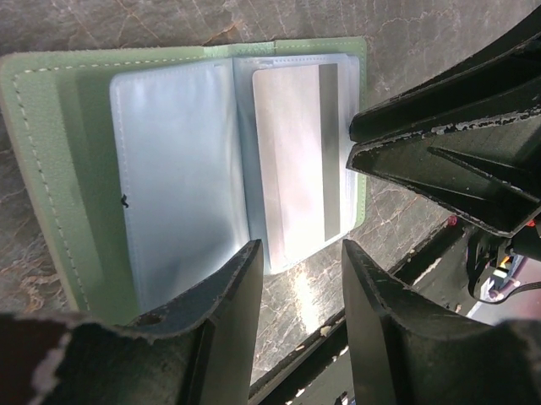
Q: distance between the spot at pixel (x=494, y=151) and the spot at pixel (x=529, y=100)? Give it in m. 0.028 metres
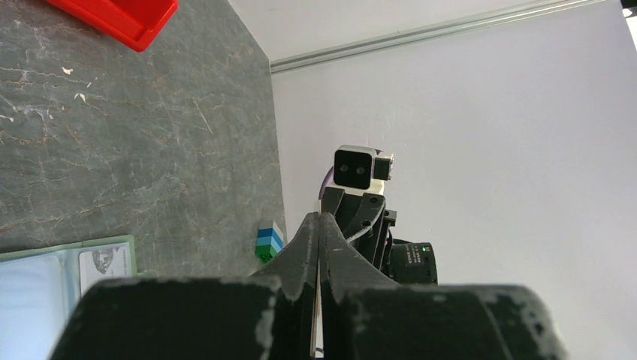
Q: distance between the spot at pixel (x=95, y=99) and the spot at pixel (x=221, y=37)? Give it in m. 0.373 metres
